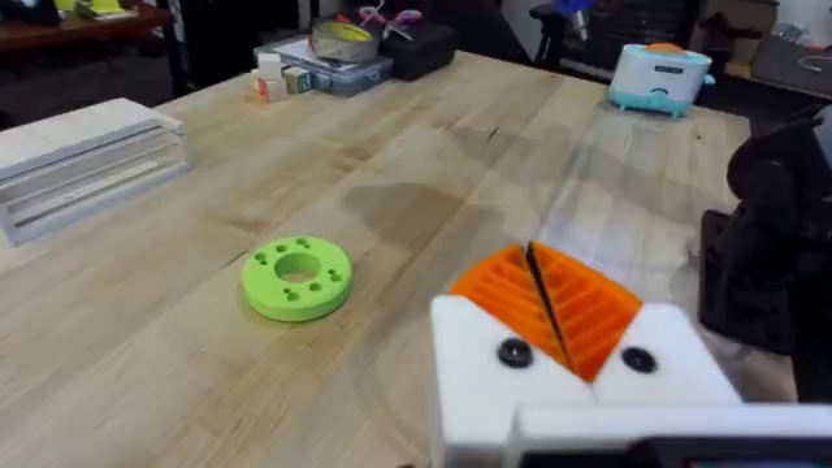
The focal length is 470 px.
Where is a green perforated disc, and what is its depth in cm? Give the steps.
Position in the image: (299, 268)
Edge pixels: (242, 278), (351, 278)
Size in the image = 351 − 242 = 109 px
True size ≈ 8.6 cm
Distance from the camera = focal length × true size ÷ size in the image = 470 × 8.6 ÷ 109 = 37.1 cm
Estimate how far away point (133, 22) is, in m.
1.298
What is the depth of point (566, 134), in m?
0.692
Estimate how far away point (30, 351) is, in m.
0.327
